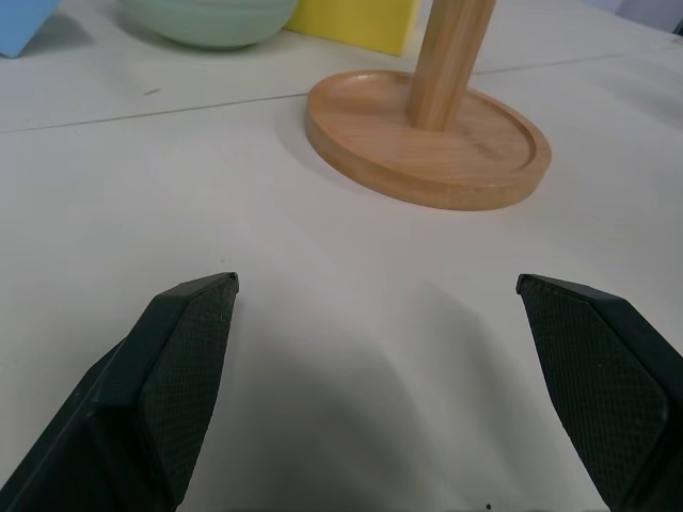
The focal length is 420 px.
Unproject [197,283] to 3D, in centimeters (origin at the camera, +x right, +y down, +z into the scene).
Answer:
(-3.1, 0.6, 9.2)

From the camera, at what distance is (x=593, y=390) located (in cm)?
7.2

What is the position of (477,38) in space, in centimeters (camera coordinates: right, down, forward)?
(6.1, -9.9, 18.9)

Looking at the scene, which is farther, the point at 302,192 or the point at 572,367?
the point at 302,192

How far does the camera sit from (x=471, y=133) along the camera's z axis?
0.733ft

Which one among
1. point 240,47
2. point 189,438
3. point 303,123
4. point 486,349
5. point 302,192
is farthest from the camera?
point 240,47

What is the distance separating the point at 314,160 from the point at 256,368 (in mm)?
116

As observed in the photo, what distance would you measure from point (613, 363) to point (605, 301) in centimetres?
1.3

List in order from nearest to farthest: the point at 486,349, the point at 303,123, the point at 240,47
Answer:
the point at 486,349, the point at 303,123, the point at 240,47

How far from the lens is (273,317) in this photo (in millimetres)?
127

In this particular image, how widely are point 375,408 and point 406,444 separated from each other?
0.012m

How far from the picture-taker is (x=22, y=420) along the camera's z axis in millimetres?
94

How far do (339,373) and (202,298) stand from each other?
50 mm

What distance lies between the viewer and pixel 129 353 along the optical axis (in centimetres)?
6.5

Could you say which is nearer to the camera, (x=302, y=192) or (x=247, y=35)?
(x=302, y=192)

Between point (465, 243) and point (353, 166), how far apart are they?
6.0 centimetres

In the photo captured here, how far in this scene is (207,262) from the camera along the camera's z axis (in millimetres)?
138

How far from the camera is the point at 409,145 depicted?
0.203 m

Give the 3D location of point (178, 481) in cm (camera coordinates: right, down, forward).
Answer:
(-2.6, 3.6, 6.7)

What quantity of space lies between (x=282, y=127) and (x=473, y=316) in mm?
140

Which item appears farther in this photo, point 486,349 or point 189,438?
point 486,349

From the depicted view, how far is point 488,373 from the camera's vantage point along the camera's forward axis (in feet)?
0.402

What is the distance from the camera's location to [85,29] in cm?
27.7
